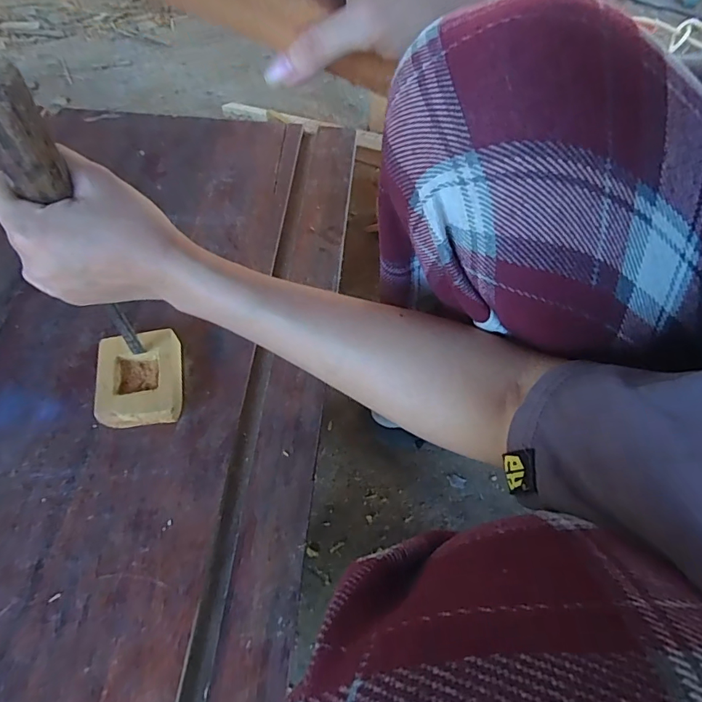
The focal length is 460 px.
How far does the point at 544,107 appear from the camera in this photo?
178mm

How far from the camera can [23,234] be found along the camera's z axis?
9.87 inches

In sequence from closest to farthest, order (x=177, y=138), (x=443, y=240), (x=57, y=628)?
(x=443, y=240) < (x=57, y=628) < (x=177, y=138)

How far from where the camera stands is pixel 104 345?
1.356ft

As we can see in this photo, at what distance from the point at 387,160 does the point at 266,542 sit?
0.294 meters

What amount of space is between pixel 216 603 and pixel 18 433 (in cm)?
23.4

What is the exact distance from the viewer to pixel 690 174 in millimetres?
200

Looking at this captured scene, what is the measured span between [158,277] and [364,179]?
656 millimetres

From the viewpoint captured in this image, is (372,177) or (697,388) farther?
(372,177)

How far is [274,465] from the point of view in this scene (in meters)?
0.390

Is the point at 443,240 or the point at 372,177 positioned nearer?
the point at 443,240

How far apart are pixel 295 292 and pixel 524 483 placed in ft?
0.550

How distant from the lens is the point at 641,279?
22.2 cm

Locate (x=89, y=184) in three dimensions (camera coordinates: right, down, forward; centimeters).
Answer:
(-15.3, -9.8, 26.7)

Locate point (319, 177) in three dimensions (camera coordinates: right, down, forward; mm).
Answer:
(-39, -218, 573)

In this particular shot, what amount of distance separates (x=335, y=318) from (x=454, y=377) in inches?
3.04

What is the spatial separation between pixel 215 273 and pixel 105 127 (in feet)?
1.616

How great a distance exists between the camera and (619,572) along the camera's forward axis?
0.127m

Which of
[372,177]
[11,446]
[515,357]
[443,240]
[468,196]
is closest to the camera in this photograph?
[468,196]

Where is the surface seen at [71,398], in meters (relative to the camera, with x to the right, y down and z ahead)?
(-0.258, 0.044, 0.421)

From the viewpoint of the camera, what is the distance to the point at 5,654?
1.059 feet

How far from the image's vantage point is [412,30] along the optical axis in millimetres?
239
